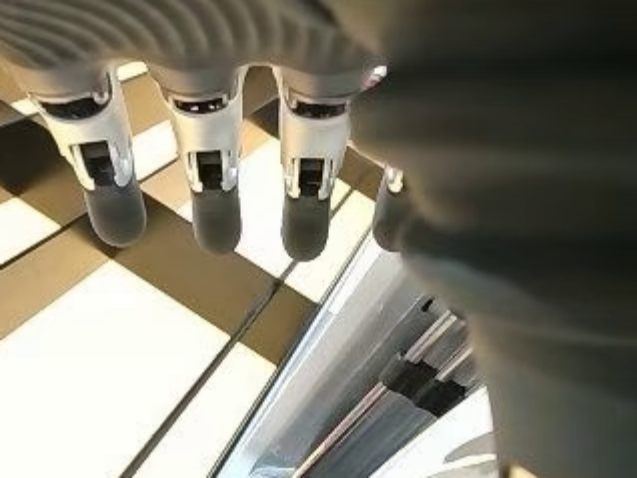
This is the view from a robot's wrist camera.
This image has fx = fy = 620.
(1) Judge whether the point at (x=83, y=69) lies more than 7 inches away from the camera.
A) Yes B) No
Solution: B)
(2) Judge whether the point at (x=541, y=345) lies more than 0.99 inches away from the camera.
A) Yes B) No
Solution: A)
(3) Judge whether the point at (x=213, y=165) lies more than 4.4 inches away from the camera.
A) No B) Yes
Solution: B)
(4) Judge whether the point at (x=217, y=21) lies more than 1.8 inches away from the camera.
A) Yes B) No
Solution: A)
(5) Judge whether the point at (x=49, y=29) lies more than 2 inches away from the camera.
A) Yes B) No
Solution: A)
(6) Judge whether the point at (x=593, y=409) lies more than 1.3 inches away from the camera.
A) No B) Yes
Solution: B)
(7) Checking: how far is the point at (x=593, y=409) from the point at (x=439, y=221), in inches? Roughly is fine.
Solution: 1 inch
